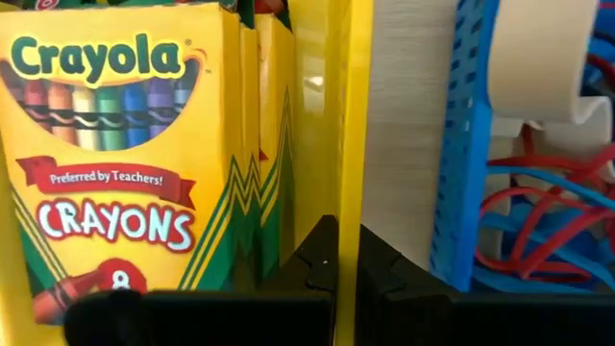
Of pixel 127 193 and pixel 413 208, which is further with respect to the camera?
pixel 413 208

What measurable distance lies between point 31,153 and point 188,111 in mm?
53

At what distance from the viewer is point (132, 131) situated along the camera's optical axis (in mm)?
95

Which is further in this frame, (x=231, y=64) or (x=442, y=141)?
(x=442, y=141)

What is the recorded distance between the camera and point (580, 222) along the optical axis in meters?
0.093

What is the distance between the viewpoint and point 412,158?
0.434ft

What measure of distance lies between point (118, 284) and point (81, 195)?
31mm

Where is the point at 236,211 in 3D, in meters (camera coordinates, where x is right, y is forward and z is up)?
(-0.022, 0.098, -0.012)

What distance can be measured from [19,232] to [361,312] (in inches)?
4.36

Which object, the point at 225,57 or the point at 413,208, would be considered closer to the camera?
the point at 225,57

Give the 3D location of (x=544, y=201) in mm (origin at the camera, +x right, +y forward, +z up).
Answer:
(82, 107, -10)

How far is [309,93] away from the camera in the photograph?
5.14 inches

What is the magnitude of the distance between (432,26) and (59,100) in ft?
0.436

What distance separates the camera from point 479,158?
78 millimetres

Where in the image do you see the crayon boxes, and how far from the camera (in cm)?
(125, 144), 9.6 cm

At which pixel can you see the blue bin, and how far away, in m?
[466,144], 0.081 m

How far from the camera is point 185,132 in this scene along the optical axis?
9.2 cm

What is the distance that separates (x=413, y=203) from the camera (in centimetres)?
13.6

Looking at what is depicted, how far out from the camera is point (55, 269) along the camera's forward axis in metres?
0.101
